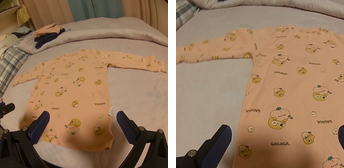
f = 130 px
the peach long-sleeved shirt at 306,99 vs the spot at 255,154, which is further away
Of the two, the peach long-sleeved shirt at 306,99 and the spot at 255,154, the farther is the peach long-sleeved shirt at 306,99.
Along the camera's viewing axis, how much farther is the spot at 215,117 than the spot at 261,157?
The additional distance from the camera to the spot at 215,117, beyond the spot at 261,157, is 5.5 centimeters.
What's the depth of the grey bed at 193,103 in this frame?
The distance from the camera to the grey bed at 193,103 is 27.3 centimeters.
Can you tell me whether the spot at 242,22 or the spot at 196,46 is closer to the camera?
For the spot at 242,22 versus the spot at 196,46, closer to the camera is the spot at 196,46.
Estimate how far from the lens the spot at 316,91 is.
The camera's distance to the spot at 316,91 comes out to 26.3 centimeters.
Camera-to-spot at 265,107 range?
Seen from the camera, the spot at 265,107 lies at a depth of 25.2 centimeters.
